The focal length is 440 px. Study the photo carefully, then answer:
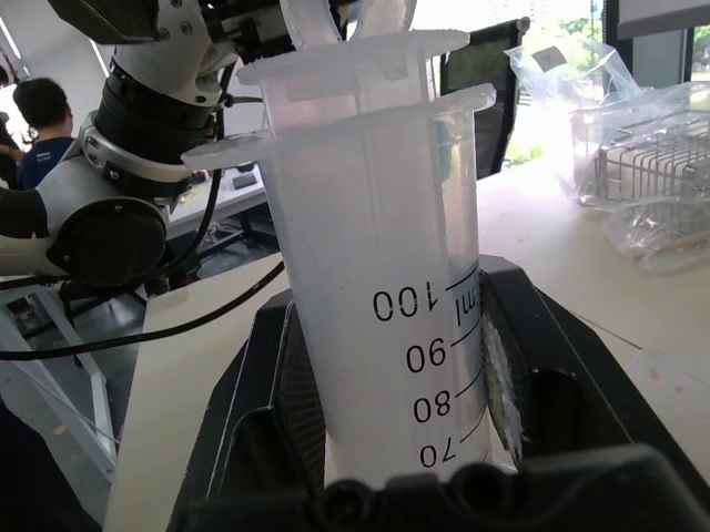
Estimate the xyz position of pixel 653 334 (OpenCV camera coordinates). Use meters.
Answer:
(0.222, 0.052, 0.317)

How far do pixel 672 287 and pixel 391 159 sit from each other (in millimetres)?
396

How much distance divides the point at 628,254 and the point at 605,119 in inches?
7.48

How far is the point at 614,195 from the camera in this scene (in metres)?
0.480

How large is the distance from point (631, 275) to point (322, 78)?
413mm

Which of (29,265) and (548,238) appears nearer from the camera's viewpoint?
(29,265)

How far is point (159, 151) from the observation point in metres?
0.241

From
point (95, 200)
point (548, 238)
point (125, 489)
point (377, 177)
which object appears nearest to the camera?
point (377, 177)

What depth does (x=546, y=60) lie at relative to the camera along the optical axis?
54.2cm

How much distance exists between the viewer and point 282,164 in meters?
0.068

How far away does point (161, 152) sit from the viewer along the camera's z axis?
241 mm

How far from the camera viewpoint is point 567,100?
0.532 meters

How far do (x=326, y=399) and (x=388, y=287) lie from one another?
2.8 cm

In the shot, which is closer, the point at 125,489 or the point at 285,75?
the point at 285,75

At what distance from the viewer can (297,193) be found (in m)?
0.069

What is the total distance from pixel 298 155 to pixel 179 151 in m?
0.205

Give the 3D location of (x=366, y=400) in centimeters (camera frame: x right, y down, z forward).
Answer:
(0.3, 2.5, 7.9)

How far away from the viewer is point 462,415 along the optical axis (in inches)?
3.27

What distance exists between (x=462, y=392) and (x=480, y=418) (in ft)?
0.038

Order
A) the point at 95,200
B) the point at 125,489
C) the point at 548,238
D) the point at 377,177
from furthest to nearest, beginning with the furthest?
the point at 548,238
the point at 125,489
the point at 95,200
the point at 377,177

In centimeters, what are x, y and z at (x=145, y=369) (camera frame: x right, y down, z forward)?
(-21.5, 11.3, 46.0)

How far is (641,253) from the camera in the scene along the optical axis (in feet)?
1.291

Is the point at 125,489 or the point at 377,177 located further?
the point at 125,489
